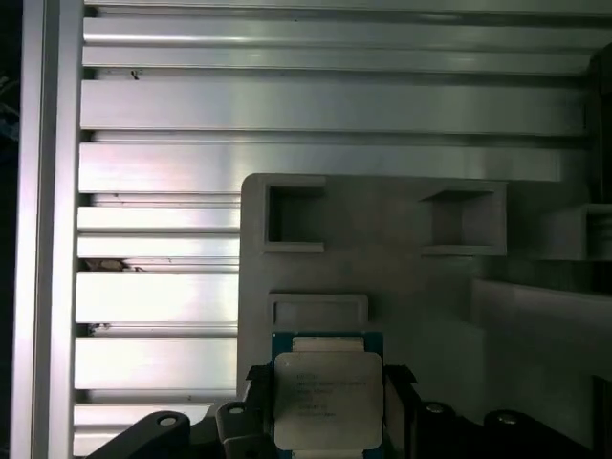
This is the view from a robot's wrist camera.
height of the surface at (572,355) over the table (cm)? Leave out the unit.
8.1
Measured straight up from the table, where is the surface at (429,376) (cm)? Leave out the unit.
0.0
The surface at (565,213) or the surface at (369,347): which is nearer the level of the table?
surface at (565,213)
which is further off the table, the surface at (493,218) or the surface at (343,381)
surface at (343,381)
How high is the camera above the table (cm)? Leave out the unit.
23.2
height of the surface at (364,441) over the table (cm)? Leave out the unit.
8.7
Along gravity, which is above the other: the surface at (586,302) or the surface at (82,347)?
surface at (586,302)
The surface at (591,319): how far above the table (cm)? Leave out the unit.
9.4
